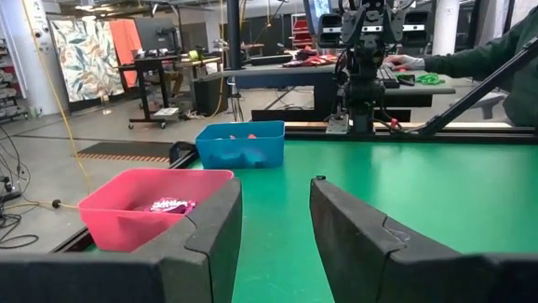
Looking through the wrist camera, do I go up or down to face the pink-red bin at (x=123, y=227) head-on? down
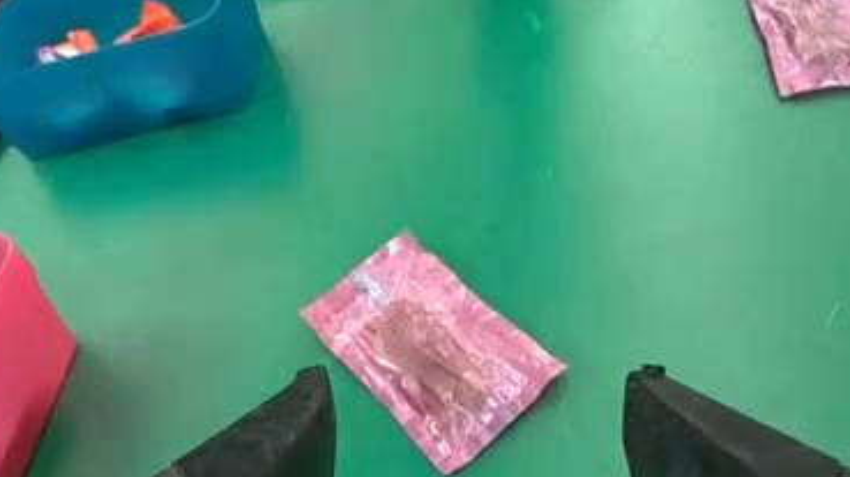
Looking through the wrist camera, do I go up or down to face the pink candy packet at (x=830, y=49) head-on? up
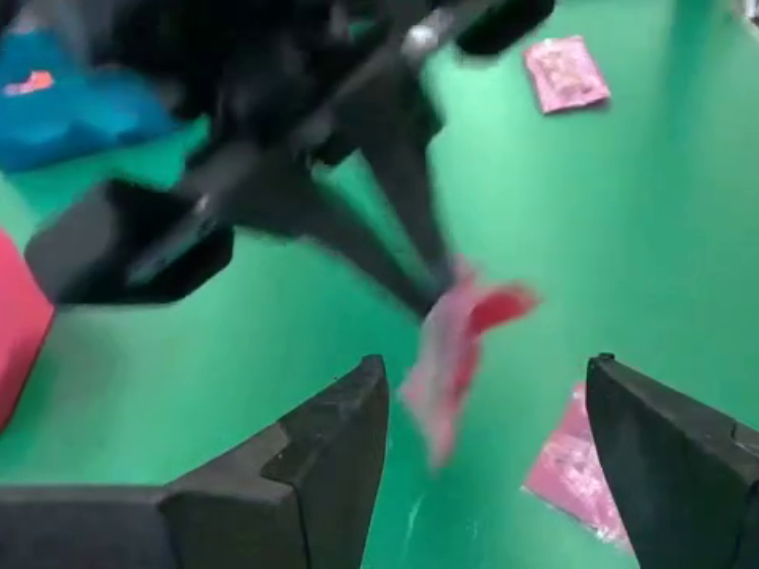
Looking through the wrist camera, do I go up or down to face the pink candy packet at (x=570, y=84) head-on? up
